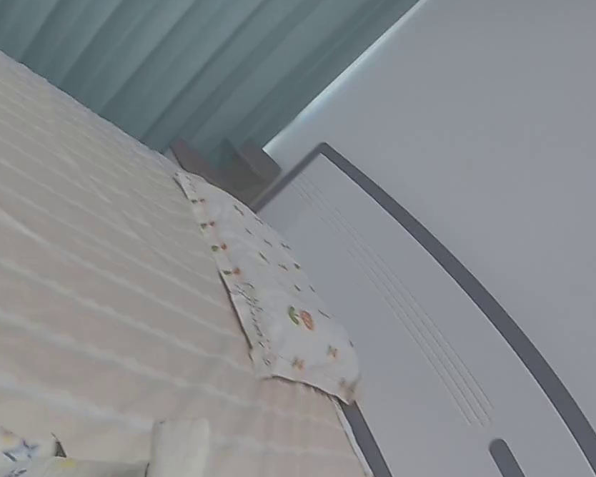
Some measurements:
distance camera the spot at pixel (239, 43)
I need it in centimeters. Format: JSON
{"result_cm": 149.5}
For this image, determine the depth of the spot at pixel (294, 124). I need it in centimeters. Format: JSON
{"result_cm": 179.3}
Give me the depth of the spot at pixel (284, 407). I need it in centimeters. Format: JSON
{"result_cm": 64.6}
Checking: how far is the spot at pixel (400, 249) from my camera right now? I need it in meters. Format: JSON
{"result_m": 1.132}
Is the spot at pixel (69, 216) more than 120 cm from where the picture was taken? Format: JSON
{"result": false}
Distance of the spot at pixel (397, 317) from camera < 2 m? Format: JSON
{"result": true}
